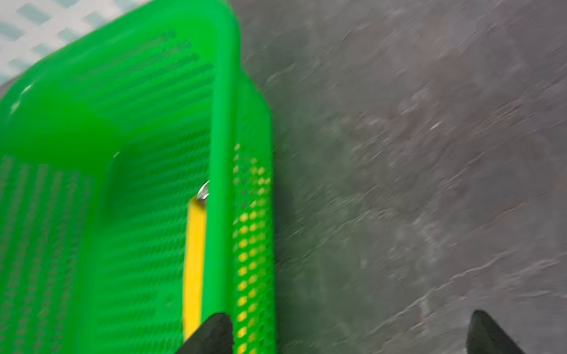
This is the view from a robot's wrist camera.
From this vantage point, how far off is pixel (167,217)?
33.4 cm
What distance is there between pixel (59,246) and pixel (483,352)?
36.7 cm
From the camera, how far is pixel (254,166)?
24.3 cm
Where along the depth axis is pixel (368,199), counting from the camera?
23.6 cm
How far do you reckon pixel (429,303) is from pixel (368,199)?
7.3 cm
Would pixel (429,303) be farther from the viewpoint than pixel (483,352)? Yes or no?
yes
